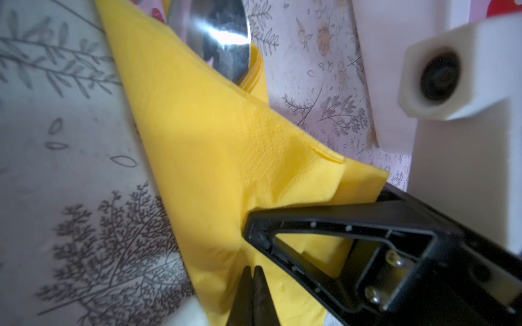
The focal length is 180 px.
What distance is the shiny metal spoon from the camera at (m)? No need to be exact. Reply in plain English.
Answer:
0.07m.
